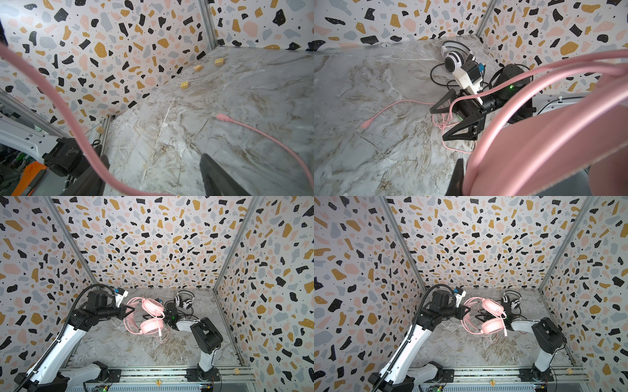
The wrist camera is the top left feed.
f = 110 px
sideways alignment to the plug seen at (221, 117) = right by 17.4 cm
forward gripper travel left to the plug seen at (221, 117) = 16.7 cm
